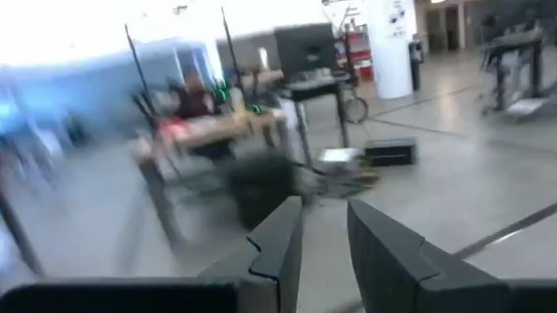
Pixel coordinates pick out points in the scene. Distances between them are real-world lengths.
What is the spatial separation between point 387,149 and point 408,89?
205.3cm

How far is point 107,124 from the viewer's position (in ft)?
14.534

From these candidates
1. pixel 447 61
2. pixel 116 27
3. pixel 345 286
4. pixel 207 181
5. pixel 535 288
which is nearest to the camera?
pixel 535 288

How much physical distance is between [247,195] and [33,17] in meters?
3.599

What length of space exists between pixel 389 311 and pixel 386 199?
7.893 ft

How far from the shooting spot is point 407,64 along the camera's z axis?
4452 mm

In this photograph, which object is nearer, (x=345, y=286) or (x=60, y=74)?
(x=345, y=286)

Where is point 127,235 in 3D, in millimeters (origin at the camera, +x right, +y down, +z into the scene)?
(-1239, 650, 2742)

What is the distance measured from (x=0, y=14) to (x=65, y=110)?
4.064ft

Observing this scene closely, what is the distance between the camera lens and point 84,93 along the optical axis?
429.0 centimetres

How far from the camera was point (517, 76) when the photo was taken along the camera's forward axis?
321.6 centimetres

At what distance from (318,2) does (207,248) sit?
3.499 metres

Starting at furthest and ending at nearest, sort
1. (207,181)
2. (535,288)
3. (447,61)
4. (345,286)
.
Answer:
(447,61), (207,181), (345,286), (535,288)

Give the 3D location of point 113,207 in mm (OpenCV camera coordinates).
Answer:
(-1640, 506, 3325)

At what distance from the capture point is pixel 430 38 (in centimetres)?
531.6

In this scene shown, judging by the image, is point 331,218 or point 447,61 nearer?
point 331,218

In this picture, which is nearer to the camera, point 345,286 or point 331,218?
point 345,286

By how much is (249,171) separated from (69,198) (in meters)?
2.436

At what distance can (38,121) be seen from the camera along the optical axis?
168.72 inches

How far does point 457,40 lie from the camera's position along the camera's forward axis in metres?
5.180

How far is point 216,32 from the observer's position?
423.4 centimetres

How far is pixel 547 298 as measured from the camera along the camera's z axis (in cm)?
3.4

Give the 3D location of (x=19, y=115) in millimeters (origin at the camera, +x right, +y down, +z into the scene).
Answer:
(-3269, -515, 4245)
